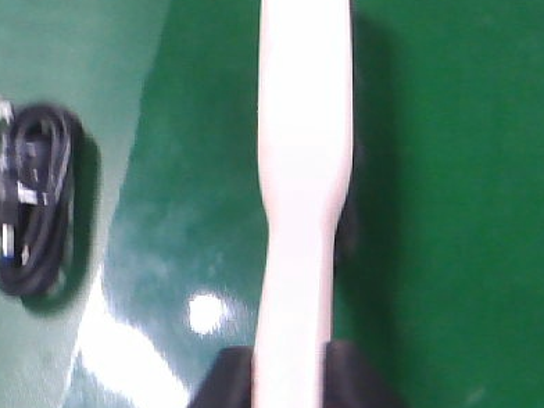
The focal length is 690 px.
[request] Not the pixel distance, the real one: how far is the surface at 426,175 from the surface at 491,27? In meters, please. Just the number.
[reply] 0.090
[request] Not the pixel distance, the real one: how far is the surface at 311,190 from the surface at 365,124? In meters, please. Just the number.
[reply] 0.094
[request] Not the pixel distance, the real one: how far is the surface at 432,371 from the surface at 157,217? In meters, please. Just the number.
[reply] 0.141
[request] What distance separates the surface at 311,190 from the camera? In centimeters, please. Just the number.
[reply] 24.7
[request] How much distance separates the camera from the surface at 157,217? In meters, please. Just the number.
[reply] 0.322
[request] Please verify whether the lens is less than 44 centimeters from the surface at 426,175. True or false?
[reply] True.
